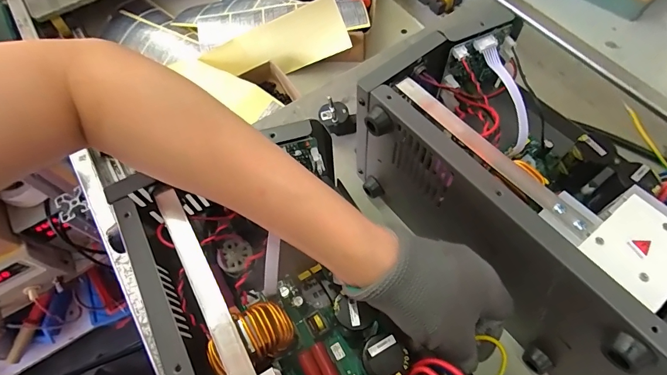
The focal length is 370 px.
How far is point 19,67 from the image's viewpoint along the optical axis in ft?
0.679

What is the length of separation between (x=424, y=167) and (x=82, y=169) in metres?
0.410

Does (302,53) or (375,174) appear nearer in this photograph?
(375,174)

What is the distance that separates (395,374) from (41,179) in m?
0.595

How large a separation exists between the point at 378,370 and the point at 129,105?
8.69 inches

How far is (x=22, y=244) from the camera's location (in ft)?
2.213

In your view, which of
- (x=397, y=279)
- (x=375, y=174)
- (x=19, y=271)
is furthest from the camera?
(x=19, y=271)

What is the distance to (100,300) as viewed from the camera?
3.305ft

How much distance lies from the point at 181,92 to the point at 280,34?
14.79 inches

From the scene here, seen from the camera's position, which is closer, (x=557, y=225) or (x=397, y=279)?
(x=397, y=279)

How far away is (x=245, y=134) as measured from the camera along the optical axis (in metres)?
0.229

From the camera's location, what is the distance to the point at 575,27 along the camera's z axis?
534 mm

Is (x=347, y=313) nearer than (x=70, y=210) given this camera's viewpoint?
Yes

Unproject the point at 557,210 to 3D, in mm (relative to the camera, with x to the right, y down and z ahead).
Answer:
(152, 15, 252)

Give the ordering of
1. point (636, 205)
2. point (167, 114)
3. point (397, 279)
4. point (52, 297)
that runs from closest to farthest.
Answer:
point (397, 279)
point (167, 114)
point (636, 205)
point (52, 297)

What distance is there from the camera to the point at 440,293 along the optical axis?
0.213m

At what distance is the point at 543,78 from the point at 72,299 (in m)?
1.182

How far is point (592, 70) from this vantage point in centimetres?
48.6

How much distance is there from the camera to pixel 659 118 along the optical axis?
0.445 metres

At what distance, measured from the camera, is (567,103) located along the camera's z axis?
0.479 m

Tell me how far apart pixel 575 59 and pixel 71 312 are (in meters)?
1.278

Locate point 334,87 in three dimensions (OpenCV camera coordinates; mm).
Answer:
(1, -135, 499)

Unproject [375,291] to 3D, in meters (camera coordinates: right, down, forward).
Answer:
(0.023, 0.057, 0.202)
